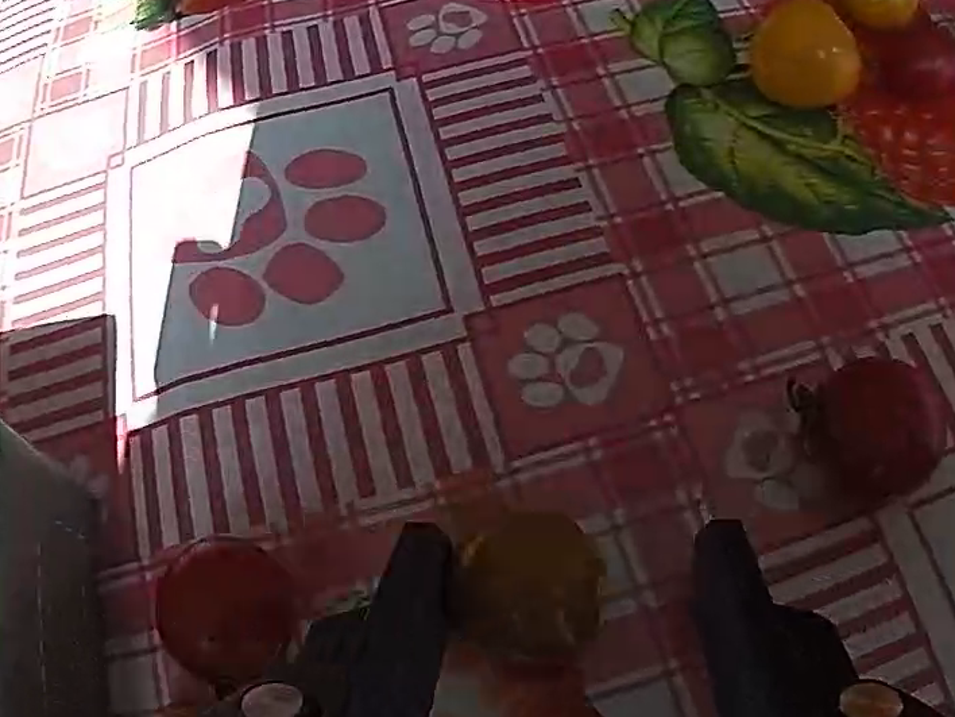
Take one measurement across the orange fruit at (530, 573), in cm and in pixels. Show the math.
Physical size ≈ 2.2 cm
Opposite edges: (526, 662), (533, 510)
Size in pixels = √((533 − 526)² + (662 − 510)²) = 152 px
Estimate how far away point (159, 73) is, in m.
0.185
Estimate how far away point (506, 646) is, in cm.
11.0
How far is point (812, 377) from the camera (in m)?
0.143
